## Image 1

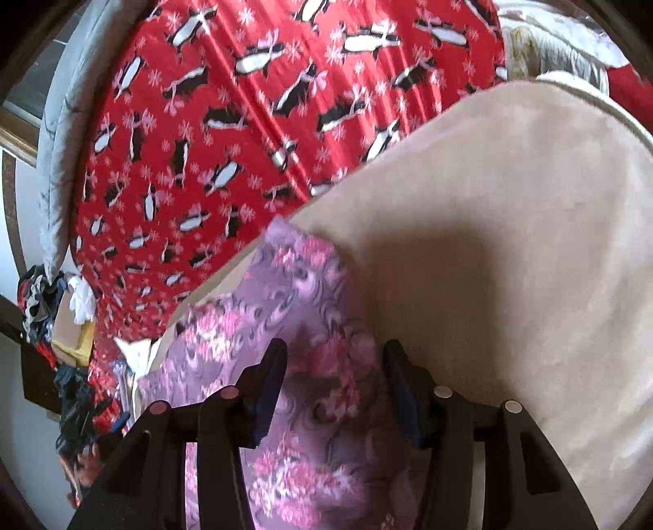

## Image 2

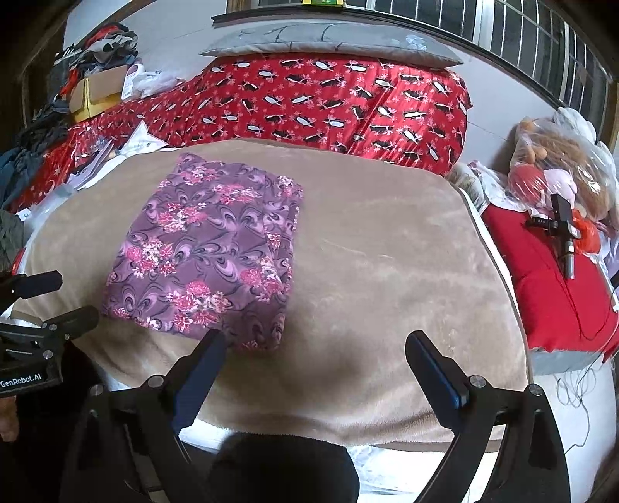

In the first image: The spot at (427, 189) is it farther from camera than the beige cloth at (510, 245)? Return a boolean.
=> true
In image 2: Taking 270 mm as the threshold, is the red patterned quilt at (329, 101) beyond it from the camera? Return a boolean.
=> true
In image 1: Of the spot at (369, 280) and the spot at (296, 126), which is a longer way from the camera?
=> The spot at (296, 126) is further.
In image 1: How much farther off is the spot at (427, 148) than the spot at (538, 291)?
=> Around 69 mm deeper.
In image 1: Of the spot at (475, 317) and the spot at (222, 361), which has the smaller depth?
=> The spot at (475, 317) is closer.
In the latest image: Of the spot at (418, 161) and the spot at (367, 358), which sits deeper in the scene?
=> The spot at (418, 161).
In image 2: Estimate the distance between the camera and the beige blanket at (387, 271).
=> That's 280 mm.
